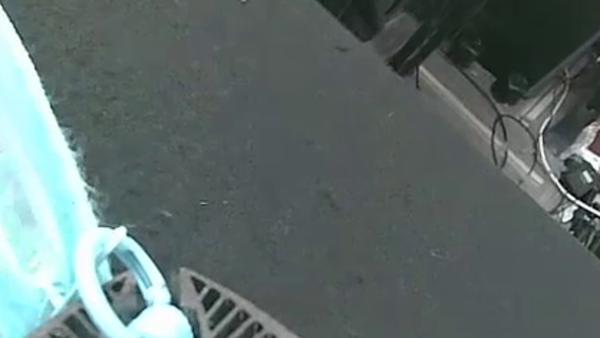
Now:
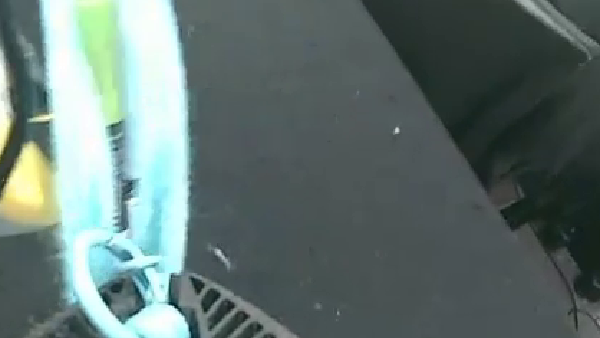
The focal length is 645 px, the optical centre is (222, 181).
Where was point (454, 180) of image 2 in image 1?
[317, 31]
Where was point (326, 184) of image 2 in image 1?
[183, 77]
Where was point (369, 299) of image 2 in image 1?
[257, 179]
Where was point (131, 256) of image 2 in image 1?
moved
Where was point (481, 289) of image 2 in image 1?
[369, 133]
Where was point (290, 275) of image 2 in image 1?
[167, 181]
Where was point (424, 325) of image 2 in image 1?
[318, 187]
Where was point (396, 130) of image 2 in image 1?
out of view
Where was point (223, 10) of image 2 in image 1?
out of view
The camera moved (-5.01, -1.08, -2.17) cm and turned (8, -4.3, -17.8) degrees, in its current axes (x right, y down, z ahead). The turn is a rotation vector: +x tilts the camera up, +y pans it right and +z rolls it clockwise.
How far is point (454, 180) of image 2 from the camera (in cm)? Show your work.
In image 1: (317, 31)
Lens distortion: small
Corrected for the turn = (317, 31) rotated by (-8, 4.3, 17.8) degrees = (392, 164)
Shift in x = 392 - 454 = -62 px
Pixels from centre = 392 - 222 = 170 px
Depth = (focal length * move right - pixels from centre * move ahead) / shift = (645 * (-5.01) - 170 * (-2.17)) / (-62) = (-3231.45 - (-368.9)) / (-62) = -2862.55 / (-62) = 46.2 cm
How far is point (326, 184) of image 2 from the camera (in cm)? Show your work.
In image 1: (183, 77)
Lens distortion: small
Corrected for the turn = (183, 77) rotated by (-8, 4.3, 17.8) degrees = (250, 167)
Shift in x = 250 - 326 = -76 px
Pixels from centre = 250 - 222 = 28 px
Depth = (focal length * move right - pixels from centre * move ahead) / shift = (645 * (-5.01) - 28 * (-2.17)) / (-76) = (-3231.45 - (-60.76)) / (-76) = -3170.69 / (-76) = 41.7 cm
